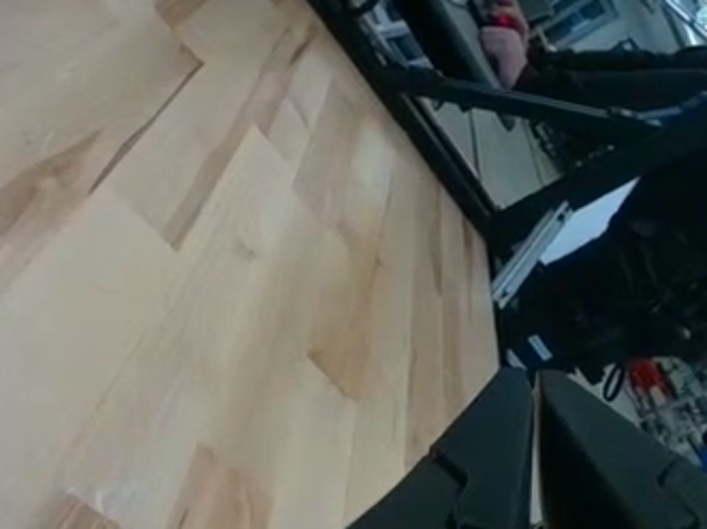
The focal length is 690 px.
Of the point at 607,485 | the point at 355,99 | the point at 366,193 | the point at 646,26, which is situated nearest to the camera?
the point at 607,485

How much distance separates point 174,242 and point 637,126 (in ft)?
1.84

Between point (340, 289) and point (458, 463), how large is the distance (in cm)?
26.6

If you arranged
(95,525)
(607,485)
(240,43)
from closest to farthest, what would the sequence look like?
1. (607,485)
2. (95,525)
3. (240,43)

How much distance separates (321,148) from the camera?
0.38 m

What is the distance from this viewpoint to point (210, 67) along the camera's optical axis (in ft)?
1.07

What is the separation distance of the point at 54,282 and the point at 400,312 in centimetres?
19.7

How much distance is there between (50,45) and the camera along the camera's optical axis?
25.2cm

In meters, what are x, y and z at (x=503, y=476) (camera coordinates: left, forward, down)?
(-0.015, 0.068, 0.021)

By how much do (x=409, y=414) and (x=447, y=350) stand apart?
7.4cm

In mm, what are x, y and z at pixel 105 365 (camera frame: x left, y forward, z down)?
(71, 216, 30)

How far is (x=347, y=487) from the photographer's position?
0.915 ft

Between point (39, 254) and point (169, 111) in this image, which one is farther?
point (169, 111)

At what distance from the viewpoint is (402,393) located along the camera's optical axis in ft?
1.13

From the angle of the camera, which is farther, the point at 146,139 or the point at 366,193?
the point at 366,193

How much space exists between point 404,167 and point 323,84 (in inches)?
3.26

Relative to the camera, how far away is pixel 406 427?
33.1 centimetres

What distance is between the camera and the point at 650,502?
0.198 feet

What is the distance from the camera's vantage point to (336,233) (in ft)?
1.16

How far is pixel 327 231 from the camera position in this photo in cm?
34.9

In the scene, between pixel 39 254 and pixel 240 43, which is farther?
pixel 240 43

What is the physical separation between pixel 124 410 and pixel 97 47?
0.14 m

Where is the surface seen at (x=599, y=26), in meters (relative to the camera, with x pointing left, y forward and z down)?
(-1.145, 3.097, -1.114)
